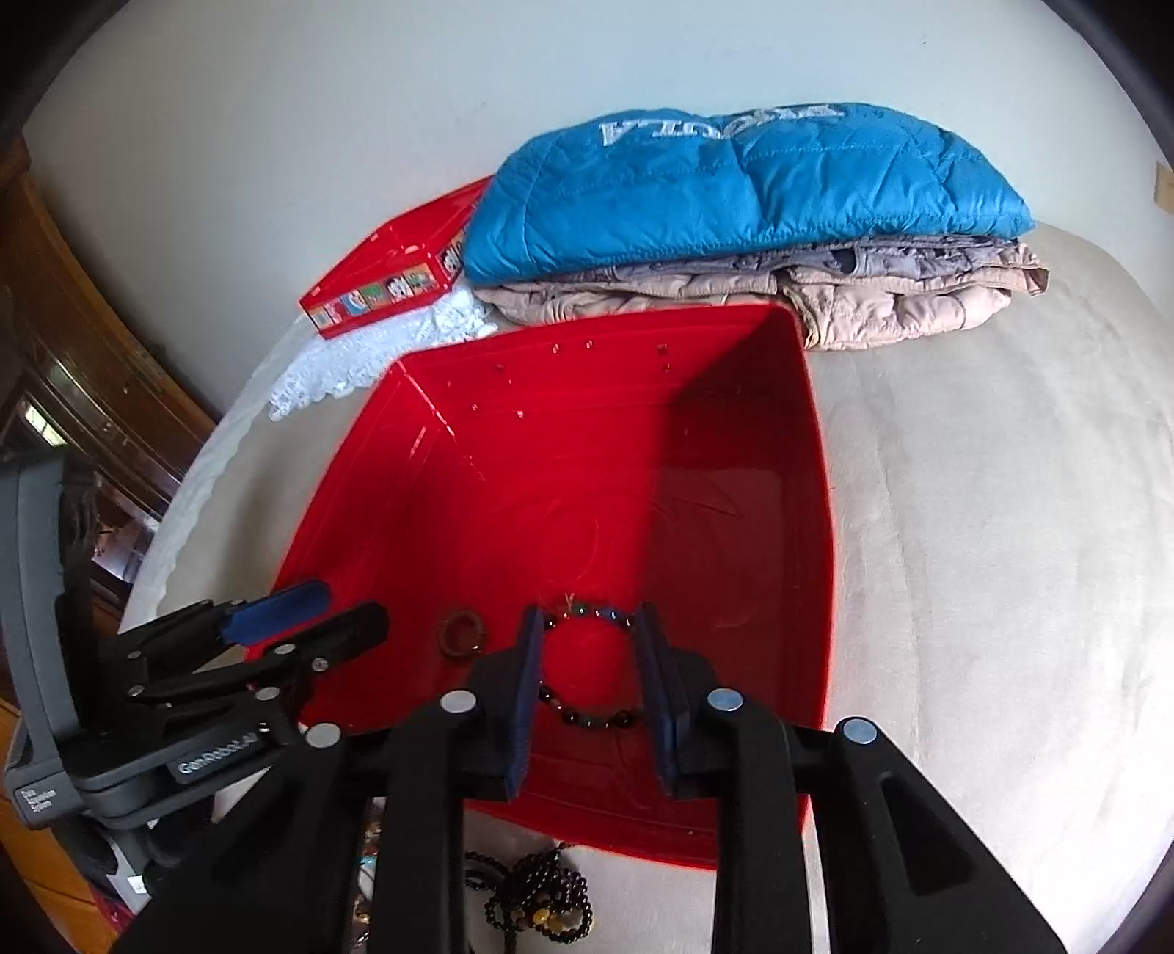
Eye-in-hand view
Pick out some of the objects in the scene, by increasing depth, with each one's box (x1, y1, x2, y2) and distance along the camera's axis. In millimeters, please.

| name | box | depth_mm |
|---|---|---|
| black beaded bracelet | [539, 599, 638, 729] | 174 |
| brown ring | [437, 610, 486, 662] | 222 |
| beige folded garment | [784, 284, 1012, 350] | 235 |
| gray folded garment | [474, 236, 1048, 349] | 235 |
| red plastic tray | [277, 305, 833, 866] | 245 |
| blue puffer jacket | [464, 103, 1033, 285] | 271 |
| beige folded garment | [500, 271, 778, 302] | 295 |
| beige folded garment | [474, 285, 779, 326] | 355 |
| red box | [299, 178, 489, 338] | 382 |
| white lace cloth | [269, 280, 498, 420] | 418 |

